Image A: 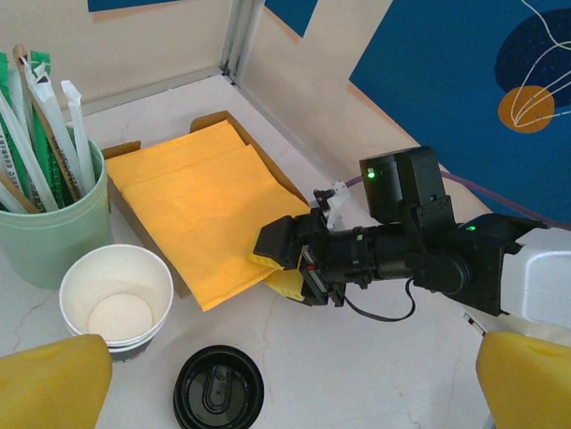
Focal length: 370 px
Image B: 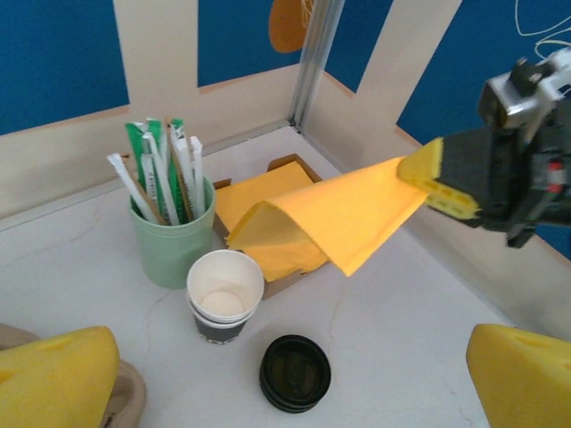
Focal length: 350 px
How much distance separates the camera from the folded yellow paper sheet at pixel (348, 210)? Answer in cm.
26.2
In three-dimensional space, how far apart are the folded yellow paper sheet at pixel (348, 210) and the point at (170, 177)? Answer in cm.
27.9
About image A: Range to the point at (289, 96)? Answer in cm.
71.0
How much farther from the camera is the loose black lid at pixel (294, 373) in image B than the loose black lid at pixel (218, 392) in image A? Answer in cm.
7.3
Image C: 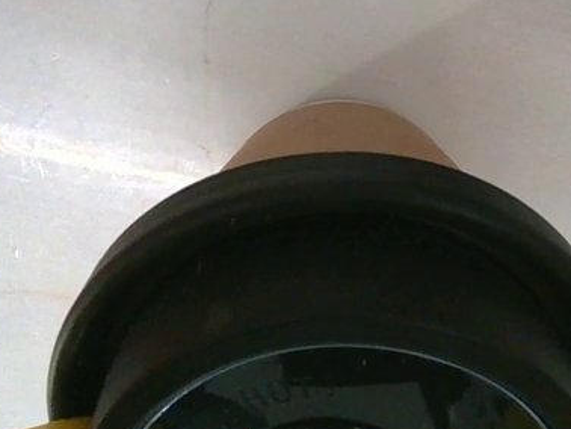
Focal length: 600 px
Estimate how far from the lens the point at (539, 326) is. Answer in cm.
7.3
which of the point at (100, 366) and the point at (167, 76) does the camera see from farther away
point at (167, 76)
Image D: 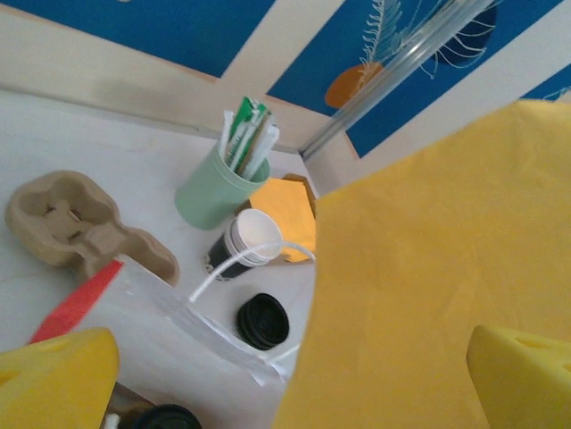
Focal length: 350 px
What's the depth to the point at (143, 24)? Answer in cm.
55.5
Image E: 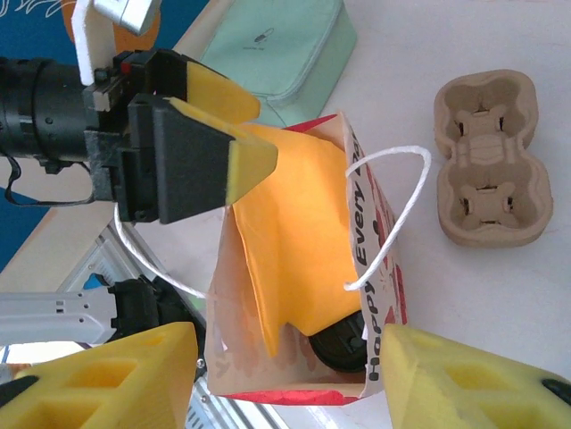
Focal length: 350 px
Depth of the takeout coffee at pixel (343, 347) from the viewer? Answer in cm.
35.1
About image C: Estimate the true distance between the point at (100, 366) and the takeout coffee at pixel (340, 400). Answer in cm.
3.8
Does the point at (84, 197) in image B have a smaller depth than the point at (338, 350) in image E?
no
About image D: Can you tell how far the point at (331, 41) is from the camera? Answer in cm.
73.7
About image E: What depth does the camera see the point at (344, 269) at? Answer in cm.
34.3
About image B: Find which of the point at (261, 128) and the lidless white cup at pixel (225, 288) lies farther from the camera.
point at (261, 128)
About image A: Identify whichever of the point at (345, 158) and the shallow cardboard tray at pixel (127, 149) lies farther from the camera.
point at (345, 158)
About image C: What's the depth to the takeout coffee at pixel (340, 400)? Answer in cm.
7.3
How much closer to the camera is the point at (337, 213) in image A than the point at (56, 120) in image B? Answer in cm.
6.9
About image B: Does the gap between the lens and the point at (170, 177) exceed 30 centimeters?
yes
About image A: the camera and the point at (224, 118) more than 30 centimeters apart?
yes
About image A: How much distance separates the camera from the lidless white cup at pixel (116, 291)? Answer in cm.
38.1
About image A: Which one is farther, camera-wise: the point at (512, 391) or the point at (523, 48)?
point at (523, 48)
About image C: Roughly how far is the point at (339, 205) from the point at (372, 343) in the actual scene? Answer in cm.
1.9
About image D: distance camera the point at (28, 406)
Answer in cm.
6.5
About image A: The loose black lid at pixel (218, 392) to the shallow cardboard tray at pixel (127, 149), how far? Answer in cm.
32.7
